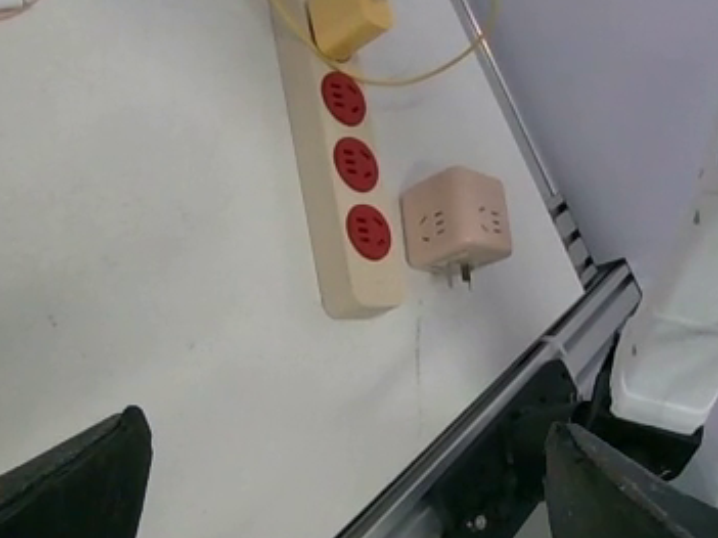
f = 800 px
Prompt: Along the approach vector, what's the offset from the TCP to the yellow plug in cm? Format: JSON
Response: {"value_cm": 38.3}

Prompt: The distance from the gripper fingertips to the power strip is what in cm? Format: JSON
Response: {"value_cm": 36.2}

